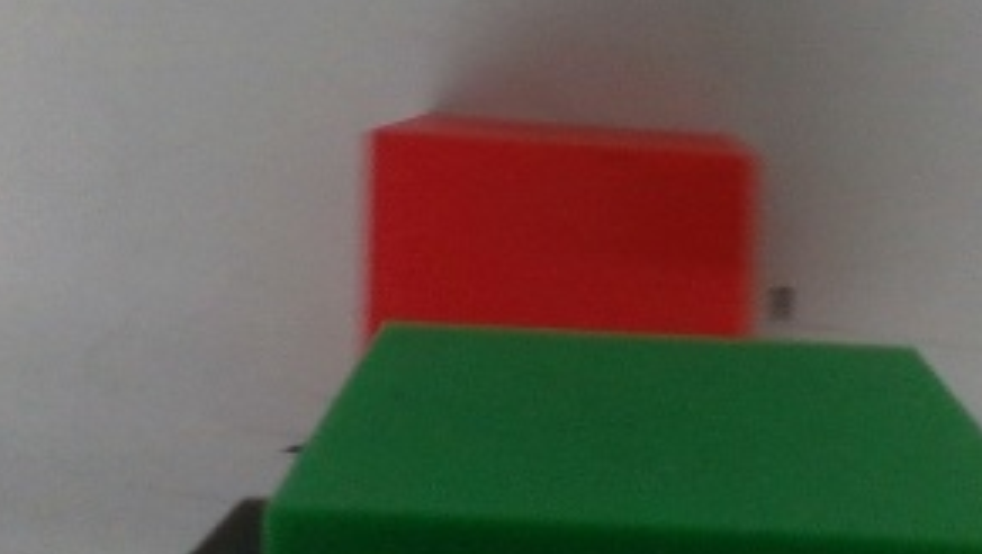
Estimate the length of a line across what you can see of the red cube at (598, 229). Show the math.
Physical size ≈ 4.9 cm
Edges: (366, 229), (757, 229)
Apparent size = 757 - 366 = 391 px
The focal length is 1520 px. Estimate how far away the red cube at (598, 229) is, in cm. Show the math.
Depth = focal length · physical size / apparent size = 1520 · 4.9 / 391 = 19.0 cm
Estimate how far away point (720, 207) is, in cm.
19.0
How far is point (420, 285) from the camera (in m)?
0.193
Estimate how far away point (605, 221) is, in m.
0.190
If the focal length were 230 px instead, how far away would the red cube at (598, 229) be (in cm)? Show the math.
Depth = focal length · physical size / apparent size = 230 · 4.9 / 391 = 2.9 cm
